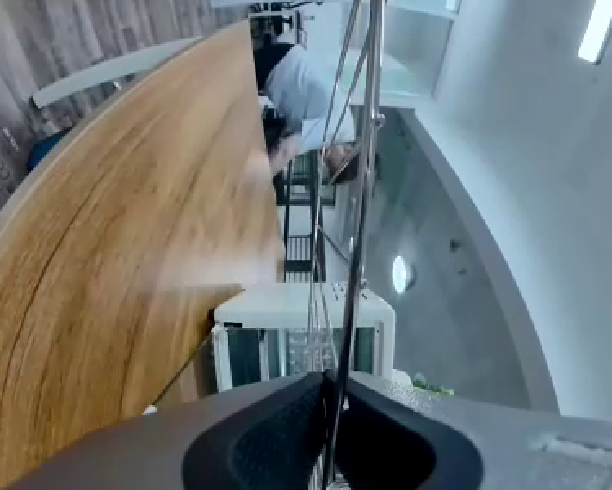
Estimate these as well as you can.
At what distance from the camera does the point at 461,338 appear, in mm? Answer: 3151
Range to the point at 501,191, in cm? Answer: 179.9
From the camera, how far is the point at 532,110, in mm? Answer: 1790
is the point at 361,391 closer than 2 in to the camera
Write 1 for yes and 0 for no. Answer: 0
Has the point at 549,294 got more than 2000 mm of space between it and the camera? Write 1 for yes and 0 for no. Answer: 0
